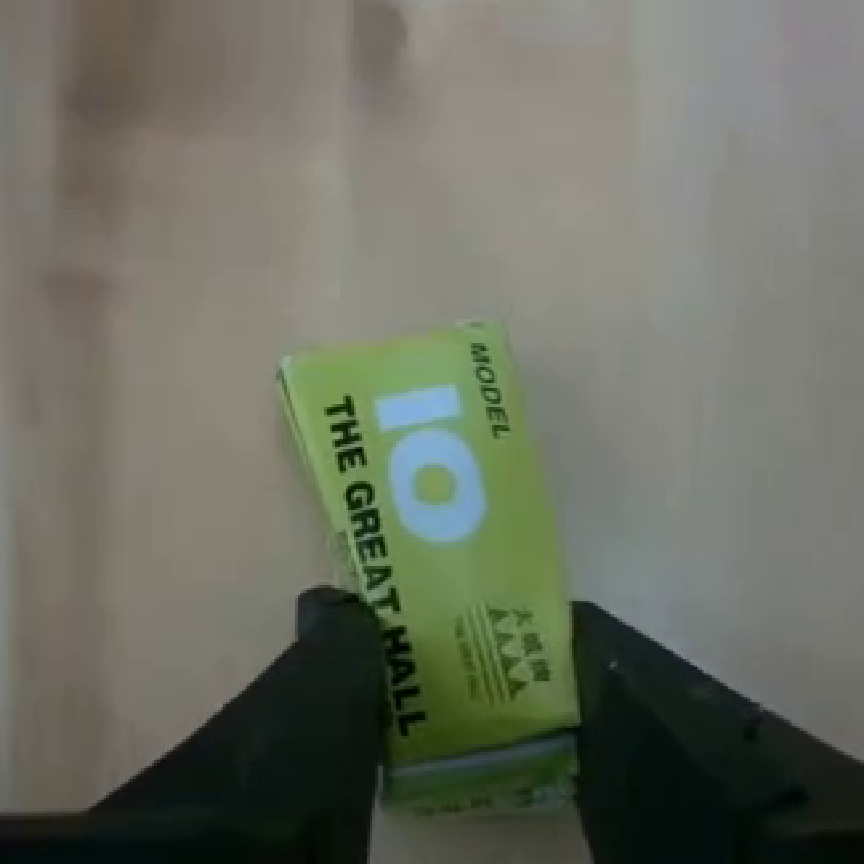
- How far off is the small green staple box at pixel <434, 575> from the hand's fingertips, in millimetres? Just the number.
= 15
